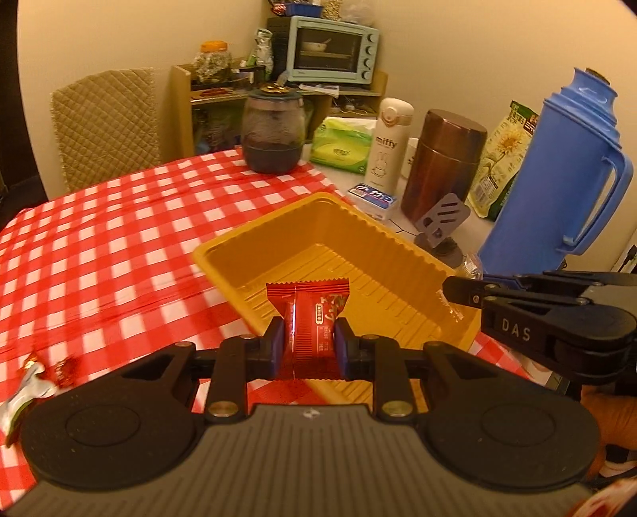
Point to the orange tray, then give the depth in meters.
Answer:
(398, 247), 0.350 meters

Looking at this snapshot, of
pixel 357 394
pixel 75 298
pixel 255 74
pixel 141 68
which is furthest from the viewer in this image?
pixel 255 74

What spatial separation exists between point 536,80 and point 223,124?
132.0cm

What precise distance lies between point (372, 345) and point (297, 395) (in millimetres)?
195

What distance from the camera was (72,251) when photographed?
356mm

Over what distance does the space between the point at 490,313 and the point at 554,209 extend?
26.5cm

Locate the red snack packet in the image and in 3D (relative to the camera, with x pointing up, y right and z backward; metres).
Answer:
[309,318], at (-0.034, -0.001, -0.148)

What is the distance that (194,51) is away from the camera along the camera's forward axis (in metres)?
1.011

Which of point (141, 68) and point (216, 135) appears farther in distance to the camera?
point (216, 135)

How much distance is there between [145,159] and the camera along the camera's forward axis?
3.297 ft

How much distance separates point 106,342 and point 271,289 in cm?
24.1

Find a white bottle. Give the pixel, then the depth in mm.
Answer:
(388, 143), 490 mm

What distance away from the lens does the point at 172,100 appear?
1.065 meters

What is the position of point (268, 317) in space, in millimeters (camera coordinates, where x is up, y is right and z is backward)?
(-74, -46, -322)

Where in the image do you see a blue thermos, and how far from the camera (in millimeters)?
(557, 179), 254 millimeters

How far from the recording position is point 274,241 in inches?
14.52

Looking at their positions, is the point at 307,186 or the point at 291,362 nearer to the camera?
the point at 291,362

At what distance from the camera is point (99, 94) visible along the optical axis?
763 mm

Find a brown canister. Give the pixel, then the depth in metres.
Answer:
(442,163), 0.421 metres

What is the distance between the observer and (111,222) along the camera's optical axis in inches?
16.15

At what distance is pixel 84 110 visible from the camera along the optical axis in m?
0.753

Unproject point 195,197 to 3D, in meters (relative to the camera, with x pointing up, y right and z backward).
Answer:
(0.092, -0.198, -0.482)

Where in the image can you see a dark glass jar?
(273, 135)
